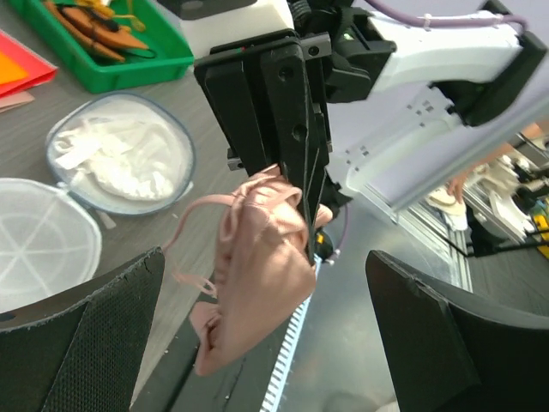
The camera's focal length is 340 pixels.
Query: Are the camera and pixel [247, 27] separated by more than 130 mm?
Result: Yes.
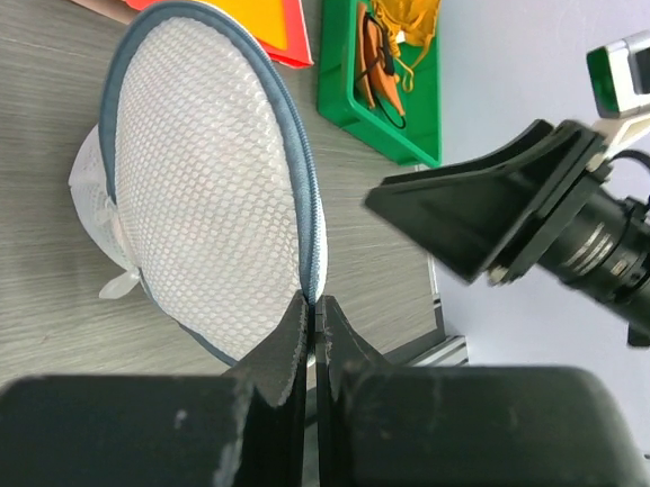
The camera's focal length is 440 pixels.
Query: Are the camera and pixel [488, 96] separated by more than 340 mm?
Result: Yes.
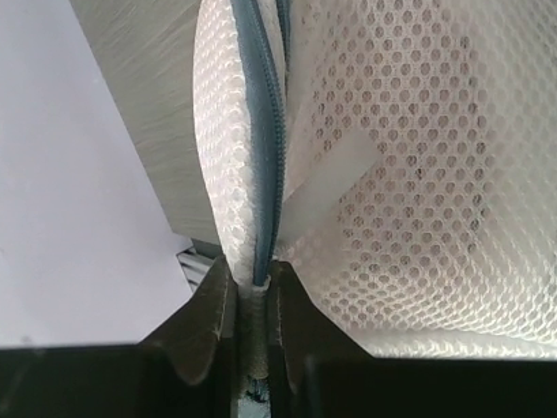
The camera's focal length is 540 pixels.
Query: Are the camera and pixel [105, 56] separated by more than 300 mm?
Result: Yes.
